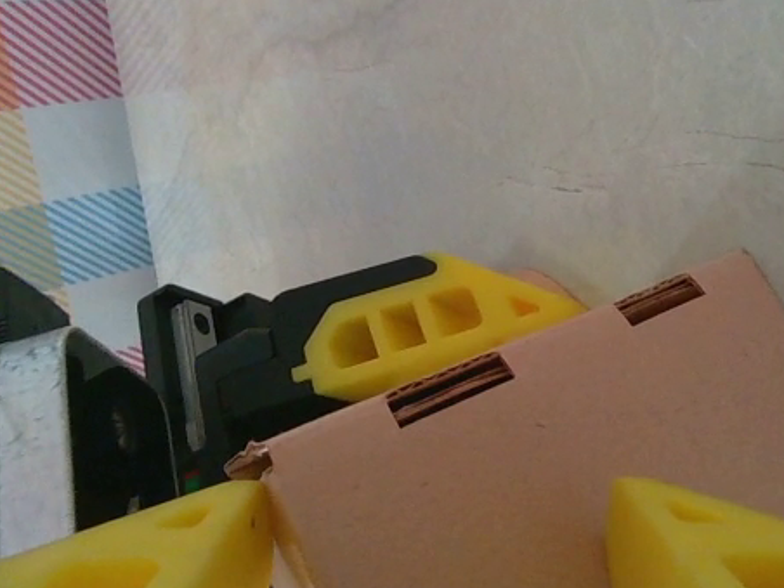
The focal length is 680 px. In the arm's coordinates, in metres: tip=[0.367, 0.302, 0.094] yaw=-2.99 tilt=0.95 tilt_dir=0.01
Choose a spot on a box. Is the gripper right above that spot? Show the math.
Box: pixel (441, 507)
Going straight down, the gripper lands at: (438, 516)
Offset right in the image ≈ 0.002 m
Offset up in the image ≈ 0.003 m
Image right, in the arm's axes = (cos(yaw), sin(yaw)) = (cos(-2.99), sin(-2.99)) = (-0.989, -0.151)
Image up, in the arm's axes = (-sin(yaw), cos(yaw)) = (0.151, -0.989)
Move = offset right * image right + offset up * image up = 0.002 * (-0.989, -0.151) + 0.003 * (0.151, -0.989) = (-0.002, -0.003) m
Target = tip + move = (0.367, 0.302) + (-0.002, -0.003) = (0.365, 0.299) m
Length of the move = sqrt((-0.002)^2 + (-0.003)^2) = 0.004 m
Lined up (within 0.02 m)? 0.004 < 0.02, so yes
